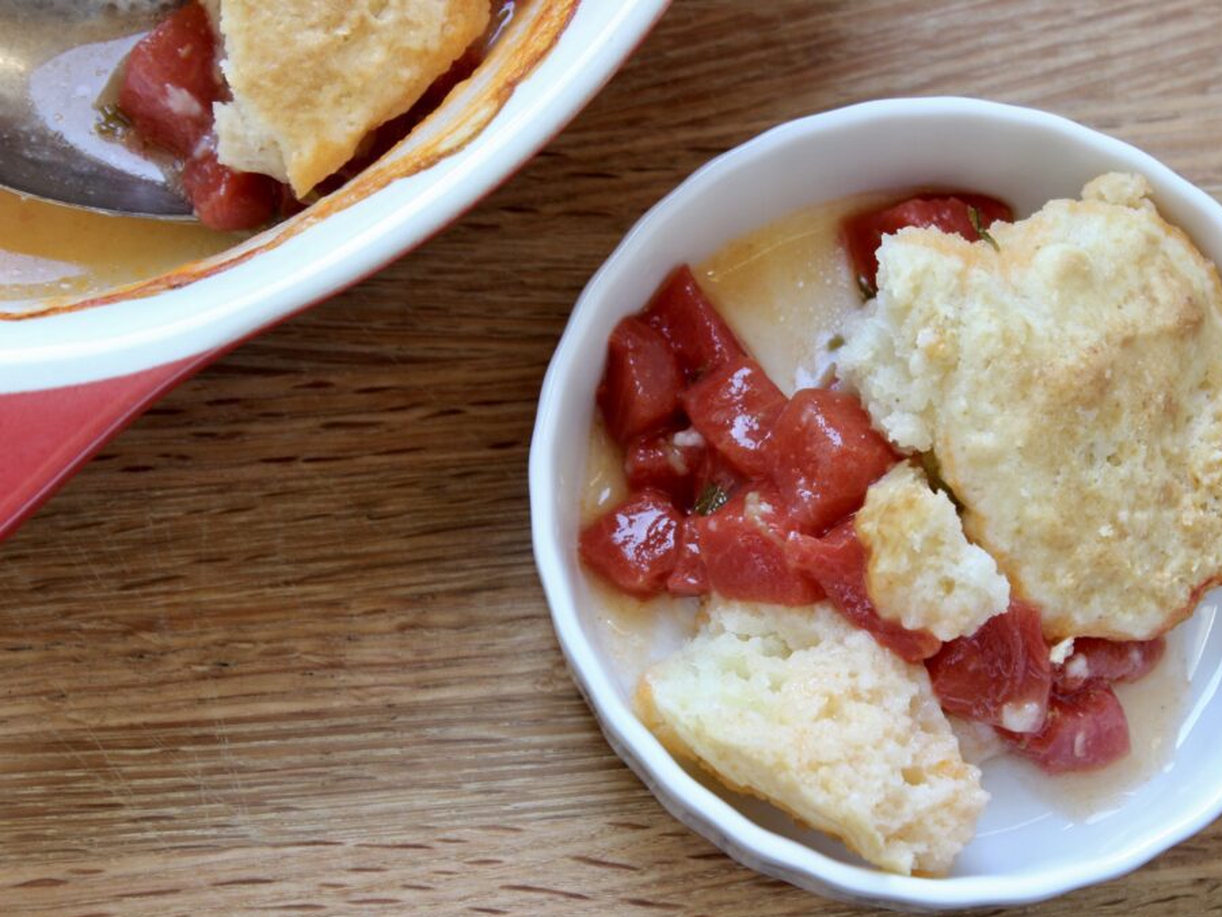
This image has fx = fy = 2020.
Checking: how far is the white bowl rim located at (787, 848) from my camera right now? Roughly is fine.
roughly 29 cm
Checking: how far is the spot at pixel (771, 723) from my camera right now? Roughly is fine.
roughly 29 cm
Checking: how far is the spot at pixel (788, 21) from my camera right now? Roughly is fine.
roughly 33 cm
